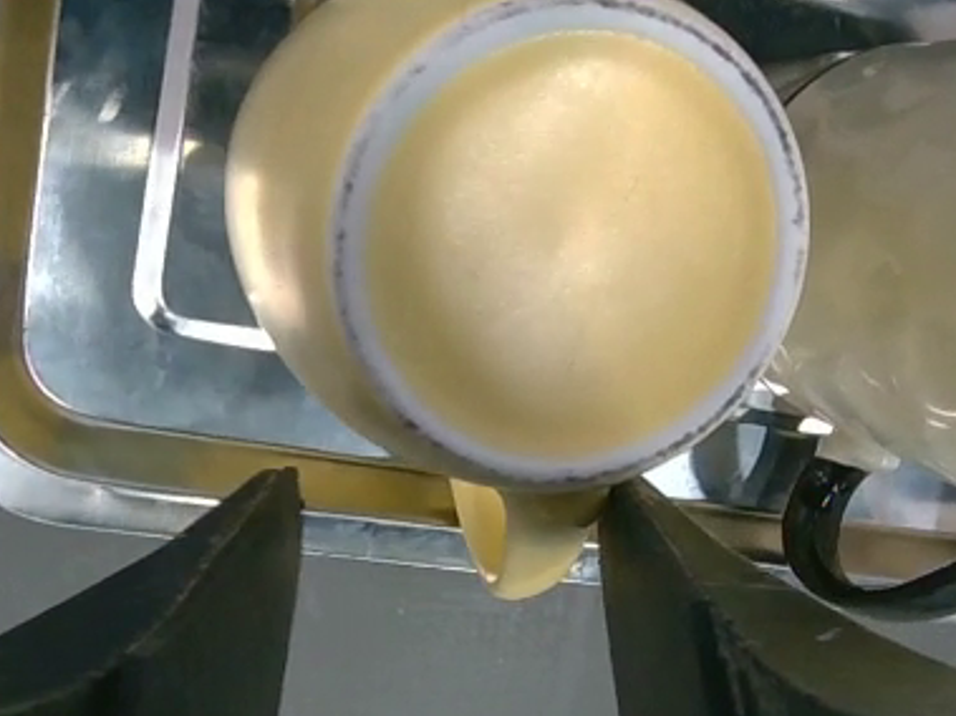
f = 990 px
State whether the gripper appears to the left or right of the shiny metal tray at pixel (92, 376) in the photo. right
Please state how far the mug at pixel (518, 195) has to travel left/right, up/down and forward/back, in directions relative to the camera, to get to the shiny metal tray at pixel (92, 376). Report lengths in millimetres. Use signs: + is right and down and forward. (-80, 20, 99)
